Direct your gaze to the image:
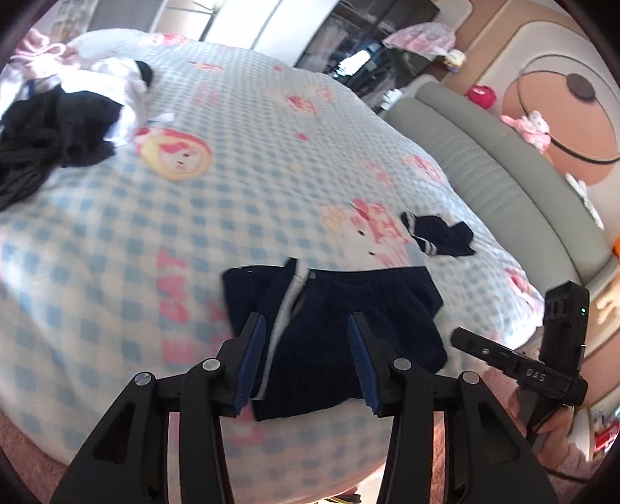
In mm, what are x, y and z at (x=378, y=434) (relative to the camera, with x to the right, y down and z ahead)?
(71, 171, 176)

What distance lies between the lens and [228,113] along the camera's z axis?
42.0 centimetres

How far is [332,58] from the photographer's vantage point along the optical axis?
1.54 metres

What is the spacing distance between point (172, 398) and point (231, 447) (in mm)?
92

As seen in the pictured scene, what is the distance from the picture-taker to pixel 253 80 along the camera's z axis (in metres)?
0.64

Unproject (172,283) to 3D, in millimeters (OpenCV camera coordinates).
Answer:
(-100, 20, 160)

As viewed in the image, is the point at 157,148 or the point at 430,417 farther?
the point at 157,148

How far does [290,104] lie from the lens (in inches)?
25.78

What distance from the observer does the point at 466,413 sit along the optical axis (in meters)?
0.05

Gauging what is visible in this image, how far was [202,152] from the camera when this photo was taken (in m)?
0.29

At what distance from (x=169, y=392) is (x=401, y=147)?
96.1cm

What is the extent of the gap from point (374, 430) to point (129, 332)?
0.723ft

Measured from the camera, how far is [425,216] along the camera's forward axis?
1.714 feet

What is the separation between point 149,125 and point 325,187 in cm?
31.4

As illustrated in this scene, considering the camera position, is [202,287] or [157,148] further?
[157,148]

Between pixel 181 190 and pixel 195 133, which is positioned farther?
pixel 195 133

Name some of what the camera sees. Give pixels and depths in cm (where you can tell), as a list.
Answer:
- dark blue shorts (319,336)
- grey padded headboard (484,170): 76.3 cm
- blanket (252,155): 34.7 cm

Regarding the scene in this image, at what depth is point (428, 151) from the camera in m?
1.00
